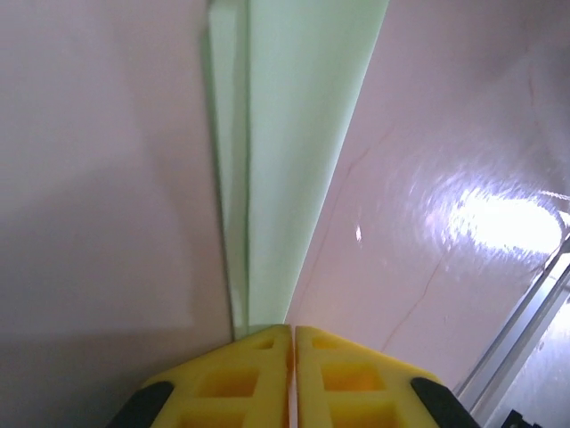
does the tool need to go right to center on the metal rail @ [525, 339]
yes

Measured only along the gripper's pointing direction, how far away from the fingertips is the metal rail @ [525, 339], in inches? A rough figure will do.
4

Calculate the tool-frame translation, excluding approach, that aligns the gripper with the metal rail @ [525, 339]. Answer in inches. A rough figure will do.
right 6; down 4

